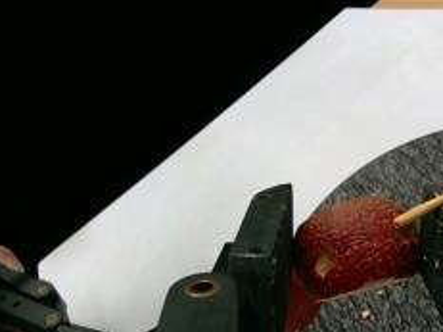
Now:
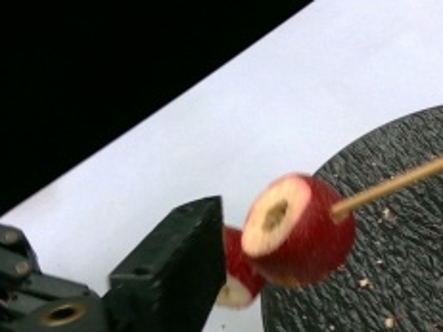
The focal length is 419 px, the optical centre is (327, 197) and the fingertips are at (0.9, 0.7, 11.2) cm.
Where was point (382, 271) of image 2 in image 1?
[383, 301]
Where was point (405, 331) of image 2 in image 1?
out of view
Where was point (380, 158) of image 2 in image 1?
[379, 188]
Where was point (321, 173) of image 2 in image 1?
[323, 206]
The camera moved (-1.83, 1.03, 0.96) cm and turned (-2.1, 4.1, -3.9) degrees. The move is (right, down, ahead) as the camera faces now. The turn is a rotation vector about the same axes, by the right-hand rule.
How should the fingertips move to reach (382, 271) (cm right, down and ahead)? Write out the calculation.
In image 1: (383, 301)
Lens distortion: small
With the camera's turn undone = (383, 301) rotated by (2.1, -4.1, 3.9) degrees = (346, 287)
Parallax in x = 346 - 382 = -36 px
Pixels from centre = 346 - 327 = 19 px
Depth = (focal length * move right - pixels from centre * move ahead) / parallax = (419 * (-1.83) - 19 * 0.96) / (-36) = (-766.77 - 18.24) / (-36) = -785.01 / (-36) = 21.8 cm
Right of the camera = (x - centre x) * depth / focal length = (382 - 327) * 21.8 / 419 = 2.9 cm
Down from the camera = (y - centre y) * depth / focal length = (271 - 197) * 21.8 / 419 = 3.9 cm
Offset = (right, down, depth) - fingertips = (2.9, 3.9, 21.8) - (0.9, 0.7, 11.2) = (2.0, 3.2, 10.6) cm
Between the fingers? no
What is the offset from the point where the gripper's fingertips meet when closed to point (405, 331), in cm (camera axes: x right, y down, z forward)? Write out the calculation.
In image 1: out of view, so can't triangulate
Depth by eye: about 19.0 cm
Right of the camera = (x - centre x) * depth / focal length = (405 - 327) * 19.0 / 419 = 3.5 cm
Down from the camera = (y - centre y) * depth / focal length = (331 - 197) * 19.0 / 419 = 6.1 cm
Offset = (right, down, depth) - fingertips = (3.5, 6.1, 19.0) - (0.9, 0.7, 11.2) = (2.6, 5.4, 7.8) cm
Between the fingers? no
